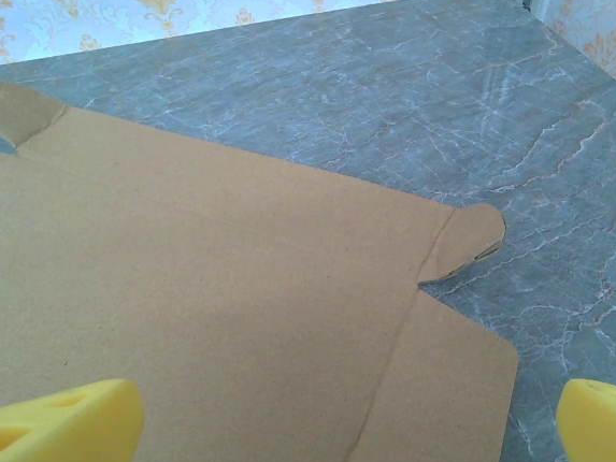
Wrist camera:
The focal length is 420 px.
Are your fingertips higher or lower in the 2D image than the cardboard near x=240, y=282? lower
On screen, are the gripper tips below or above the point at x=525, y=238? below
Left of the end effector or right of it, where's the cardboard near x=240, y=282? left
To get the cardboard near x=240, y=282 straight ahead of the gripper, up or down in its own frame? down
